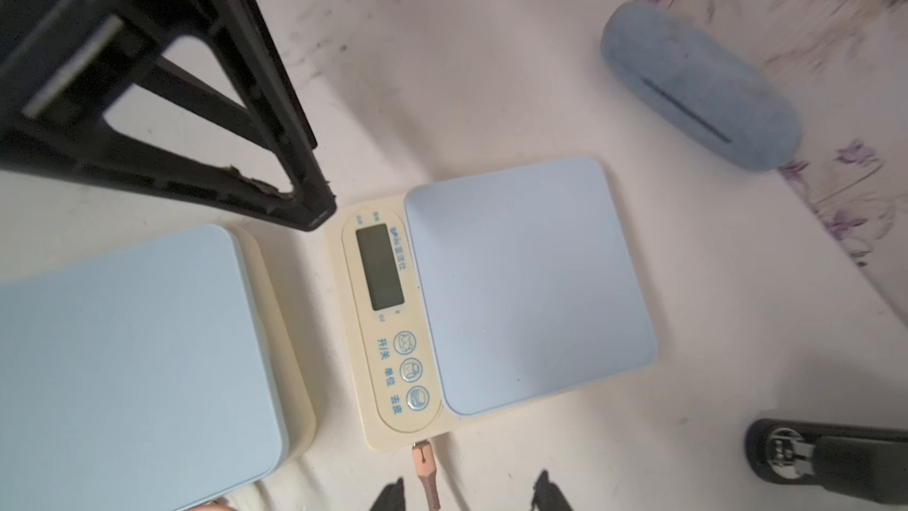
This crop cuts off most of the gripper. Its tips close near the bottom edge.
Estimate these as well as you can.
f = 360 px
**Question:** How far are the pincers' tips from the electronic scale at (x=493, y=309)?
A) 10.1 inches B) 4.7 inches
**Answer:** B

